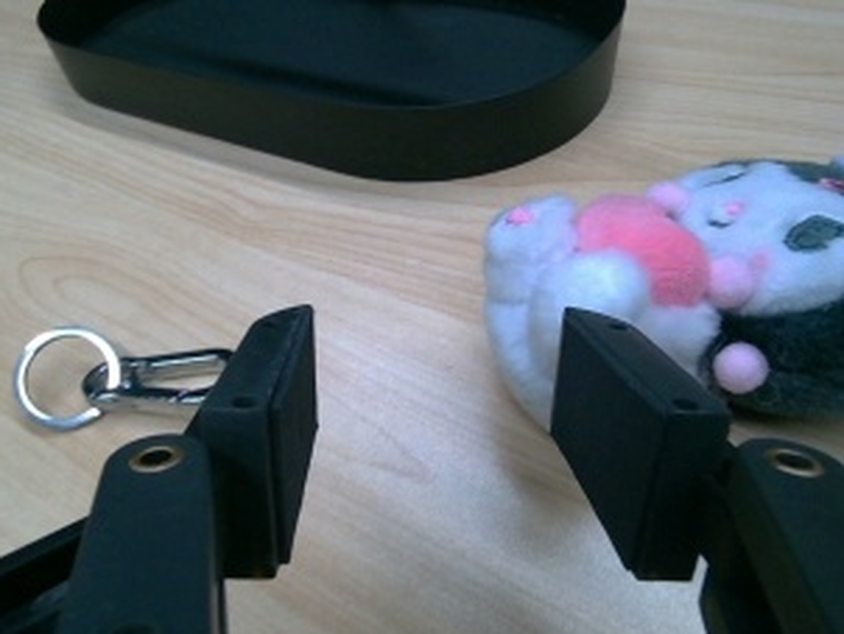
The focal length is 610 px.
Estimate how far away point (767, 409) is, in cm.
14.2
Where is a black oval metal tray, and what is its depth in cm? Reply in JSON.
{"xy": [403, 90], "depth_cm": 26.7}
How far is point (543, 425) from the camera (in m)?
0.147
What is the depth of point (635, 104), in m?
0.242
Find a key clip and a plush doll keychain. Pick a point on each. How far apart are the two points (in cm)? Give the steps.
Key clip: at (118, 389), depth ≈ 16.8 cm
Plush doll keychain: at (789, 269), depth ≈ 12.6 cm
Difference across the image ≈ 16.1 cm
Depth difference = 16.8 - 12.6 = 4.2 cm
Straight-line distance = sqrt(difference across the image^2 + depth difference^2) = sqrt(16.1^2 + 4.2^2) = 16.6 cm
